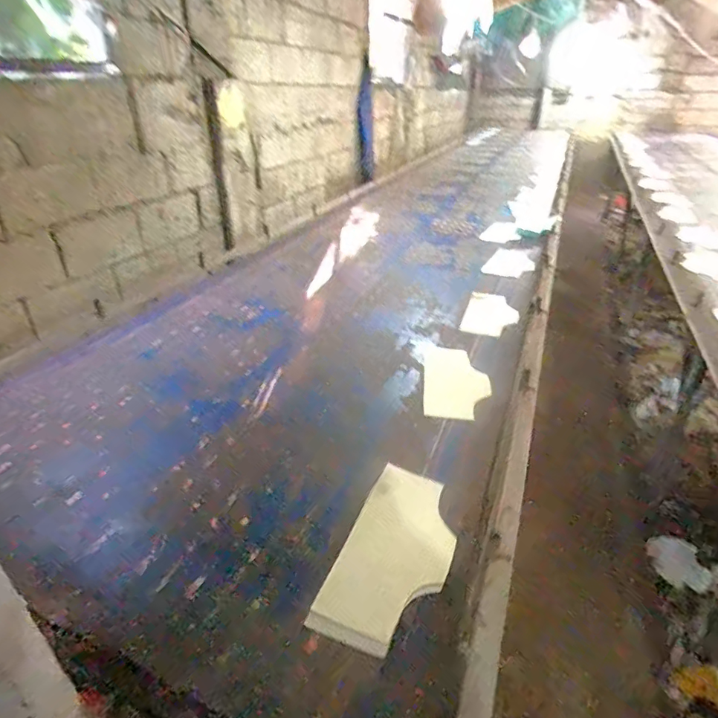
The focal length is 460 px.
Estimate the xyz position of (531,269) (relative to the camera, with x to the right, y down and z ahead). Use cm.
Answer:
(75.6, -39.2, 201.6)

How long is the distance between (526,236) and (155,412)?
2.21m

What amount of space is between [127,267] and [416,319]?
1544 millimetres

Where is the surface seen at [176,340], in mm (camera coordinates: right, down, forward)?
(-567, -59, 1432)

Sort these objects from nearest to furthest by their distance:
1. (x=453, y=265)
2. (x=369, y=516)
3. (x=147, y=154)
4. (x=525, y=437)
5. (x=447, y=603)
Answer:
1. (x=447, y=603)
2. (x=369, y=516)
3. (x=525, y=437)
4. (x=453, y=265)
5. (x=147, y=154)

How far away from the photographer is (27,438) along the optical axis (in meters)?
0.94

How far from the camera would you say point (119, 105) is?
2.15 m

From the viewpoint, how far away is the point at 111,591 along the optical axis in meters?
0.71

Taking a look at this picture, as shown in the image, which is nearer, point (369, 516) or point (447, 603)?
point (447, 603)

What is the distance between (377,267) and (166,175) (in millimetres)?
1367

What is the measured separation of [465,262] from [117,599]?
1.83 metres

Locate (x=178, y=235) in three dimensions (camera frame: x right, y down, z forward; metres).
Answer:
(-0.985, -0.674, 2.508)

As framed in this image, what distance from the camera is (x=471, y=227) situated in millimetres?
2666

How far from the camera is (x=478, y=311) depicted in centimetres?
162.1

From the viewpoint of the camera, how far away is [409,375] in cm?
125.3

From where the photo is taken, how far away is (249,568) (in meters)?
0.74

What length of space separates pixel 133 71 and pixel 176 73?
27.3 cm

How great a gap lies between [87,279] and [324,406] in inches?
58.69

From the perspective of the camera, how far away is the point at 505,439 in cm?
101.8

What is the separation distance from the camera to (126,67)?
214.1 cm

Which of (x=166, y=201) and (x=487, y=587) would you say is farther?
(x=166, y=201)

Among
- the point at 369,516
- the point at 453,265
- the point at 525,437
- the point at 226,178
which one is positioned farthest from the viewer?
the point at 226,178

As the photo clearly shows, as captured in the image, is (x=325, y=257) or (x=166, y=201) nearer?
(x=325, y=257)
